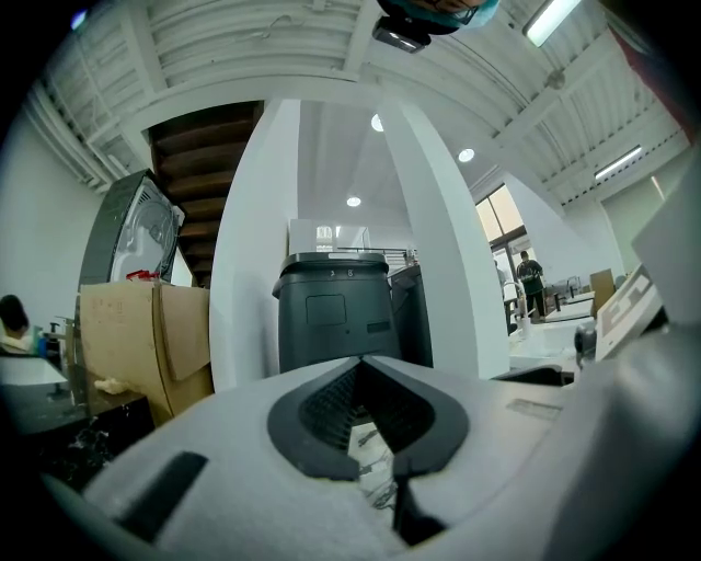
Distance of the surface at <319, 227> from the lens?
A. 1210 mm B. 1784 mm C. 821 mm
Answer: B
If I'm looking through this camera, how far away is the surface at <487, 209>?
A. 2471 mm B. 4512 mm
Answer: B
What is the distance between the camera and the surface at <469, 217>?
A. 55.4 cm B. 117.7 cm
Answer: A
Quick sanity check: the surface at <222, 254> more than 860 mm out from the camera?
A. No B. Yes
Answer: A
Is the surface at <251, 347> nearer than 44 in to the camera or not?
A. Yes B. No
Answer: A
